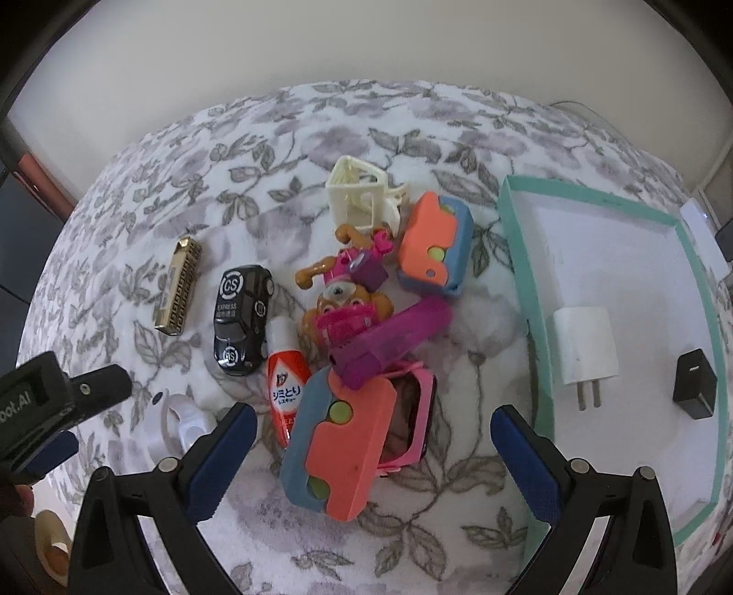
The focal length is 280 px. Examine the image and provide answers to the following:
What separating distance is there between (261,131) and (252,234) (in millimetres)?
185

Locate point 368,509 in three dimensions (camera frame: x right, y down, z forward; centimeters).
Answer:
(-0.1, 10.4, 13.2)

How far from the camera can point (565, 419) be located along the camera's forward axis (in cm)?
13.3

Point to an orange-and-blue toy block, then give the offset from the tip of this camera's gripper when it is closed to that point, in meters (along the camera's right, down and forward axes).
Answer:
(341, 439), offset (-0.014, 0.015, -0.014)

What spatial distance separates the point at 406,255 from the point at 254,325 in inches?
3.95

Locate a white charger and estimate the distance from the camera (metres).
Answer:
[584,352], 0.120 metres

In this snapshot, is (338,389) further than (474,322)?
No

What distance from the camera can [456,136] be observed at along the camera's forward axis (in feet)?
0.741

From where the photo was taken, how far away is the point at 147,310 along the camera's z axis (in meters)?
0.195

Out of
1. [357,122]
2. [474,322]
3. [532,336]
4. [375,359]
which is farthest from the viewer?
[357,122]

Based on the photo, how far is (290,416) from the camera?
0.137 metres

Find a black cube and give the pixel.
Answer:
(693,389)

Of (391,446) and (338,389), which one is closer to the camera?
(338,389)

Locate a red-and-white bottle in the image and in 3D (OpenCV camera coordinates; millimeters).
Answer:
[287, 384], at (-45, 33, 143)

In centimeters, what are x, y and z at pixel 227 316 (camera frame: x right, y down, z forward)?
(-8.5, -0.4, 15.3)

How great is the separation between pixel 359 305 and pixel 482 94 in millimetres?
356

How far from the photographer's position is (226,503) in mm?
137

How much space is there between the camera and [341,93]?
0.933 ft

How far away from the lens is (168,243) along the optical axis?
0.711 ft

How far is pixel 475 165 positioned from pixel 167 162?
422mm

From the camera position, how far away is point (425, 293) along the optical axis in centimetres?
16.7

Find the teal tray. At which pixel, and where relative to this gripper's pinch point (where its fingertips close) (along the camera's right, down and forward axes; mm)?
(517, 256), offset (92, -79, 29)
